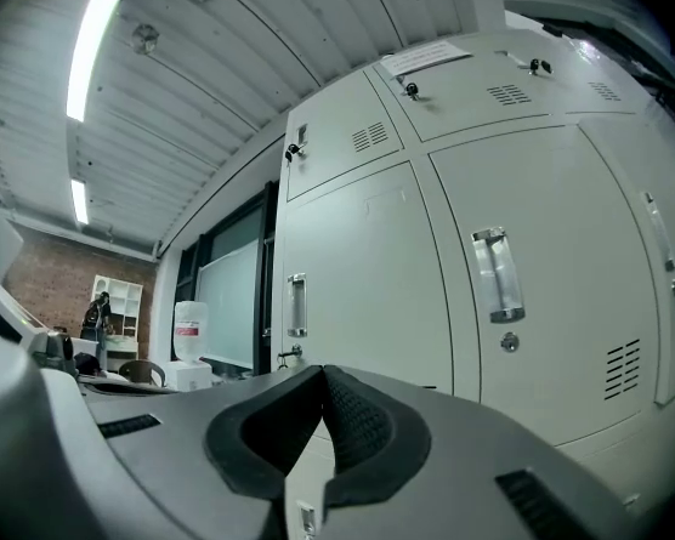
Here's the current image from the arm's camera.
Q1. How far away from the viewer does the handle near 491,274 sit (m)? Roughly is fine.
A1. Its depth is about 0.18 metres.

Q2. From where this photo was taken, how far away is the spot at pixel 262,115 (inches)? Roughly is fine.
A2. I'd estimate 52 inches.

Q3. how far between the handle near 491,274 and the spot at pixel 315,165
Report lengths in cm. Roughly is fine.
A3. Around 38 centimetres.

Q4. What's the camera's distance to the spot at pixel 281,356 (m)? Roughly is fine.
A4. The depth is 0.28 metres.

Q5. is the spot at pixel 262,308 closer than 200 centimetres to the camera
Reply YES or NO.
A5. YES

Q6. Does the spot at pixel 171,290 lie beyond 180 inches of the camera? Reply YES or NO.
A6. NO

